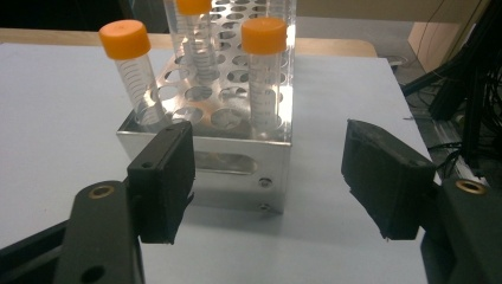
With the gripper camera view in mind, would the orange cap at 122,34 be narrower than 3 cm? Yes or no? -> Yes
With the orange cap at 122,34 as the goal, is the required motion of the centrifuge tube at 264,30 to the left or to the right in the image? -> Left
